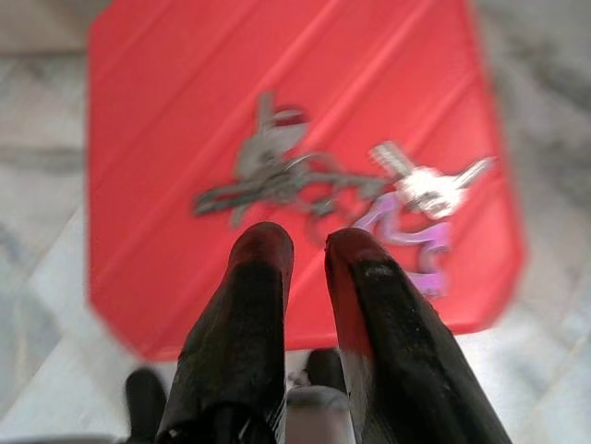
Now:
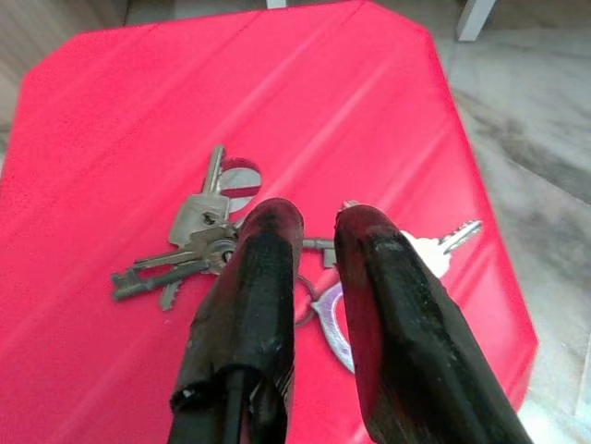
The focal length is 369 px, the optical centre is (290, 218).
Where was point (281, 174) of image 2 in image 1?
[324, 116]
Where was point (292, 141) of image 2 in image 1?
[333, 87]
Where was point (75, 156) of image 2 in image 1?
[150, 99]
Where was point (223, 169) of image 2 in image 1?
[274, 113]
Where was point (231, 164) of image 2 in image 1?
[281, 108]
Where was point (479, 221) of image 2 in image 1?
[490, 159]
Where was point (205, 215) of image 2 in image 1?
[262, 154]
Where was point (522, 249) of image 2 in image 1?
[538, 175]
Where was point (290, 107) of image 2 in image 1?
[331, 54]
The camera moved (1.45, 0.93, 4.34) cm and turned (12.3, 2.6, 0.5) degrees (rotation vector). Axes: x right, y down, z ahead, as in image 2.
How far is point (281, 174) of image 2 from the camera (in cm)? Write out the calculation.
In image 1: (324, 116)
Lens distortion: small
Corrected for the turn = (324, 116) rotated by (-12.3, -2.6, -0.5) degrees = (306, 198)
Shift in x = 306 - 281 = 25 px
Pixels from centre = 306 - 290 = 16 px
Depth = (focal length * move right - pixels from centre * move ahead) / shift = (369 * 1.45 - 16 * 4.34) / 25 = (535.05 - 69.44) / 25 = 465.61 / 25 = 18.6 cm
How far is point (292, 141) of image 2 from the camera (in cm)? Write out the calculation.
In image 1: (333, 87)
Lens distortion: small
Corrected for the turn = (333, 87) rotated by (-12.3, -2.6, -0.5) degrees = (314, 171)
Shift in y = 171 - 141 = 30 px
Pixels from centre = 171 - 218 = -47 px
Depth = (focal length * move down - pixels from centre * move ahead) / shift = (369 * 0.93 - (-47) * 4.34) / 30 = (343.17 - (-203.98)) / 30 = 547.15 / 30 = 18.2 cm
